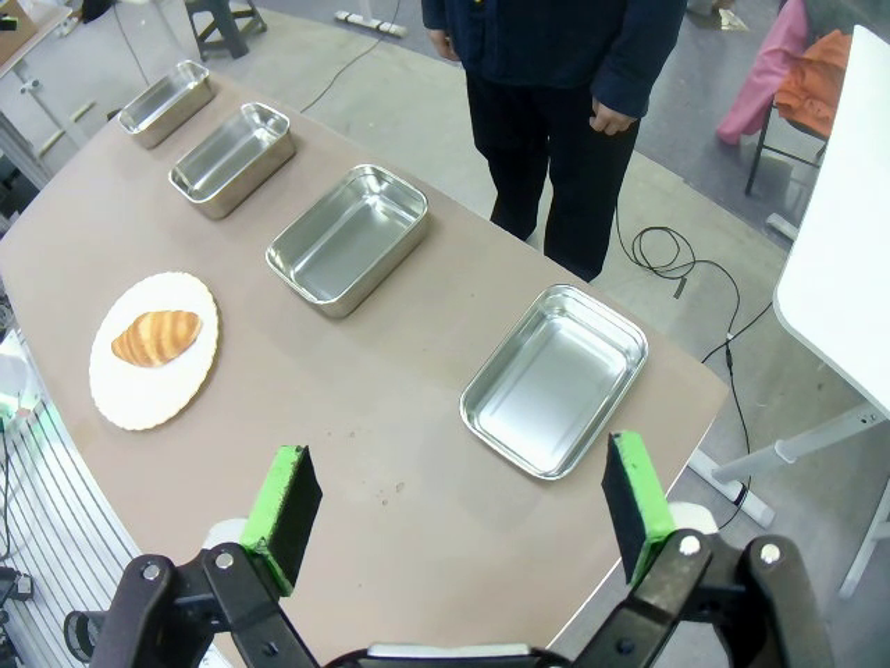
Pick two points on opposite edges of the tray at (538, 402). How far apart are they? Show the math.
Real size ≈ 13.7 cm
Opposite edges: (503, 342), (607, 418)
Size in pixels = √((607 - 503)² + (418 - 342)²) = 129 px
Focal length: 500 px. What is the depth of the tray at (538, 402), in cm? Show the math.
Depth = focal length × real size / size in pixels = 500 × 13.7 / 129 = 53.1 cm
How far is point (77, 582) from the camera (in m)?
0.610
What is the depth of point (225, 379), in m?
0.569
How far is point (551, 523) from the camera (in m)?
0.473
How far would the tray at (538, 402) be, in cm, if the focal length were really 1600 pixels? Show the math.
Depth = focal length × real size / size in pixels = 1600 × 13.7 / 129 = 169.9 cm
